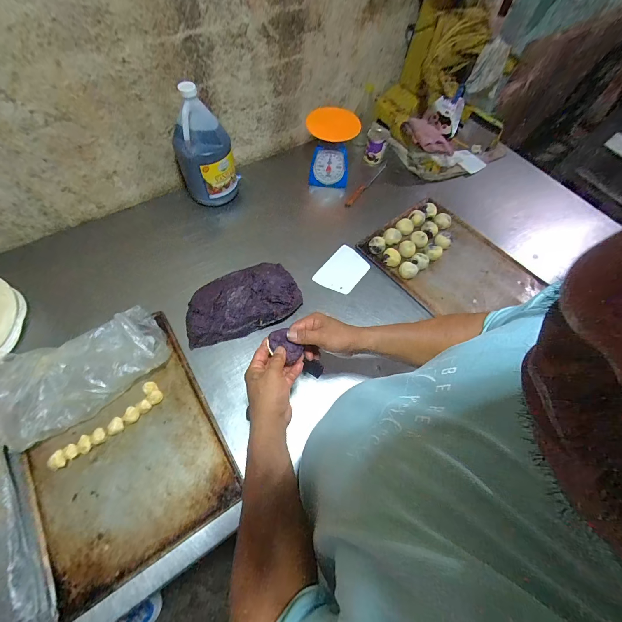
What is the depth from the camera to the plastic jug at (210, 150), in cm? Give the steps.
Edges: (186, 80), (217, 206)
Real size across the line of sight ≈ 35.4 cm
Size in pixels = √((217 − 186)² + (206 − 80)²) = 130 px
Focal length ≈ 300 px
Depth = focal length × real size / size in pixels = 300 × 35.4 / 130 = 81.7 cm
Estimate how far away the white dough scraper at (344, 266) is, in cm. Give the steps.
Edges: (356, 251), (325, 288)
Real size across the line of sight ≈ 13.1 cm
Size in pixels = √((356 − 325)² + (288 − 251)²) = 48 px
Depth = focal length × real size / size in pixels = 300 × 13.1 / 48 = 81.9 cm
